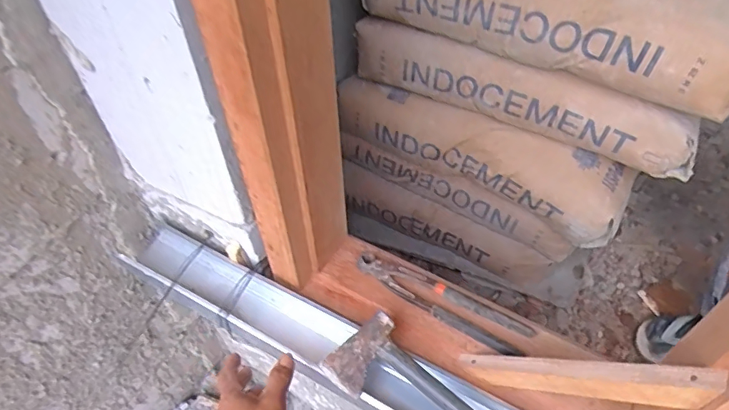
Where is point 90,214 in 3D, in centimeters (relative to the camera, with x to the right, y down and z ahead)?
(-36.5, 1.3, 66.1)

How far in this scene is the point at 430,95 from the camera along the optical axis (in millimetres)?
877

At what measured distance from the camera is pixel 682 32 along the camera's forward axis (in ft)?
2.019

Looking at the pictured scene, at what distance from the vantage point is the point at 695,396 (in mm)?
381

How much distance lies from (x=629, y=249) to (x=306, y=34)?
1126 millimetres

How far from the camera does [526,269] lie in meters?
1.066

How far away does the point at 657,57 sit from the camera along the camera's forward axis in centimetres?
63.9

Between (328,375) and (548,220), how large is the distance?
52.7cm

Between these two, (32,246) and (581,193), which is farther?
(581,193)

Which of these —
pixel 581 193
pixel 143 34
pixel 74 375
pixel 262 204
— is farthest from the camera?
pixel 581 193

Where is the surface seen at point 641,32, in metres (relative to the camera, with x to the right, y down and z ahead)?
(0.351, -0.218, 0.635)

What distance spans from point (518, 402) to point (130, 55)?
1.771ft

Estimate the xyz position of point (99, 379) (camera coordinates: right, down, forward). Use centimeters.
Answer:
(-42.4, 27.8, 79.1)

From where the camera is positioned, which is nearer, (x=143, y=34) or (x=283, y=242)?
(x=143, y=34)

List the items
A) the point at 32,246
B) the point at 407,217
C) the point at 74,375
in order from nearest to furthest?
the point at 32,246 → the point at 74,375 → the point at 407,217

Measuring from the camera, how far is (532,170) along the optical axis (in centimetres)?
84.3

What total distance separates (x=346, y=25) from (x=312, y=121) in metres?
0.622

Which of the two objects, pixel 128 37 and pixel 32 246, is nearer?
pixel 128 37

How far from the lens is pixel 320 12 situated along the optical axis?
41.8cm

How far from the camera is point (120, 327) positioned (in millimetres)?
783

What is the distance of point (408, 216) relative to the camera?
3.704 ft

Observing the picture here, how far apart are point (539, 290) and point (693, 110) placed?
50.7 cm

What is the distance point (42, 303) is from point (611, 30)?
32.38 inches
